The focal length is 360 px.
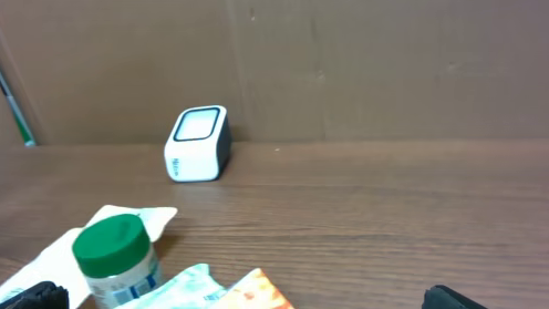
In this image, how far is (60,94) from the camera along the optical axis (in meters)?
0.855

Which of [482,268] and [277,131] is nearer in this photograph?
[482,268]

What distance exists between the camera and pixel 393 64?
55.8 centimetres

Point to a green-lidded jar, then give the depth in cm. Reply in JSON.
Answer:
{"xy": [114, 257], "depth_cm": 29.3}

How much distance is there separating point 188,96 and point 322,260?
0.470 metres

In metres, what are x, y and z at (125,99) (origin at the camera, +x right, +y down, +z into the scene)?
(-0.331, -0.123, 0.783)

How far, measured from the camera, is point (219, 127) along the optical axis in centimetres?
58.2

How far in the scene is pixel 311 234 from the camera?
1.351ft

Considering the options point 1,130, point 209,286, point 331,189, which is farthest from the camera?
point 1,130

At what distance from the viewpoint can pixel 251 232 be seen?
433 mm

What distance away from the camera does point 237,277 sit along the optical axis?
36.3cm

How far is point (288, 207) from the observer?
1.535ft

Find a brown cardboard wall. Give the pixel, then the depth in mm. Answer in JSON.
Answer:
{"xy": [343, 50], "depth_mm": 573}

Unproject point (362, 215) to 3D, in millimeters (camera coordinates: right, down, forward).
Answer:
(103, 72, 429)

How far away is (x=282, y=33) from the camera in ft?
1.949

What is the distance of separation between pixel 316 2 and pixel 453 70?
0.730 ft

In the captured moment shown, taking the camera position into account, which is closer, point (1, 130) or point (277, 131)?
point (277, 131)

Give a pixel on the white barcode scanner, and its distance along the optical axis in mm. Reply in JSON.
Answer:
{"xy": [197, 142], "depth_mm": 562}

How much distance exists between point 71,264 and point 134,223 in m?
0.117

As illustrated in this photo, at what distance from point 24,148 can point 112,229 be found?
2.600 feet
